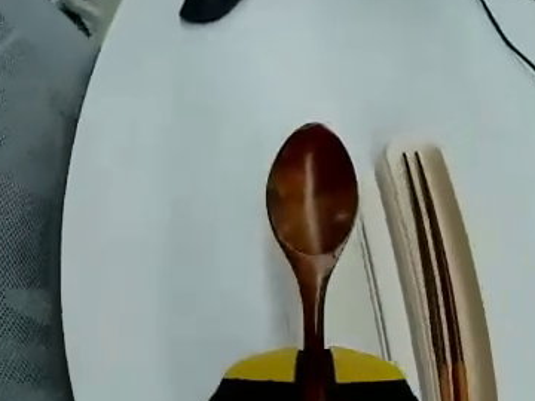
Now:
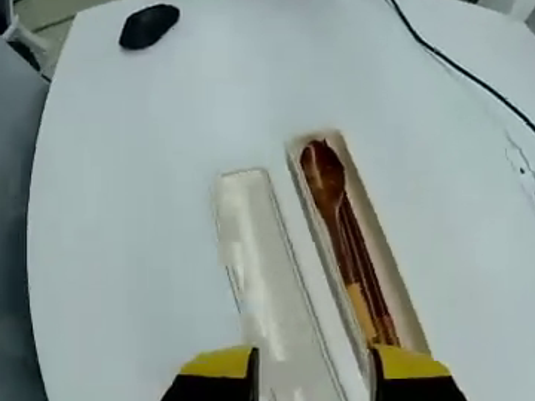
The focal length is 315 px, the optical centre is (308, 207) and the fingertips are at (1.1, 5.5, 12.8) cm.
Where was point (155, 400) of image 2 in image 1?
out of view
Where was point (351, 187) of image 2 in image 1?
[440, 201]
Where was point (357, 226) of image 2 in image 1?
[441, 241]
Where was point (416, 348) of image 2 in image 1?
[482, 383]
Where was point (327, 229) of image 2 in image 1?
[416, 244]
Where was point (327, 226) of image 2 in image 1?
[416, 240]
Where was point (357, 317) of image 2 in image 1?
[430, 342]
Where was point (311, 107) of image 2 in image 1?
[391, 106]
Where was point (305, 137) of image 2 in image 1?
[401, 144]
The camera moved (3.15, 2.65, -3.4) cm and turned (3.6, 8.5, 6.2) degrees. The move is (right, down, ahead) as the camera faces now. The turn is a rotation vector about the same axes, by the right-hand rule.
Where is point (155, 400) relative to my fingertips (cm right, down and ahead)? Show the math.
Match in image 1: out of view, so can't triangulate
Estimated depth ≈ 18.3 cm
Right of the camera ≈ -11.6 cm
Down from the camera ≈ 14.6 cm
Offset = (right, down, depth) − fingertips = (-11.6, 14.6, 18.3) − (1.1, 5.5, 12.8) = (-12.7, 9.1, 5.5) cm
If I closed now, would that point be between the fingertips? no
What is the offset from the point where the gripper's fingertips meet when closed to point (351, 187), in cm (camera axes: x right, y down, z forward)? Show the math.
Match in image 1: (440, 201)
Lens distortion: too large to triangulate
Estimated depth ≈ 27.6 cm
Right of the camera = (x − centre x) × depth / focal length = (351 − 308) × 27.6 / 315 = 3.8 cm
Down from the camera = (y − centre y) × depth / focal length = (187 − 207) × 27.6 / 315 = -1.8 cm
Offset = (right, down, depth) − fingertips = (3.8, -1.8, 27.6) − (1.1, 5.5, 12.8) = (2.7, -7.3, 14.8) cm
If I closed now, would that point be between the fingertips? no
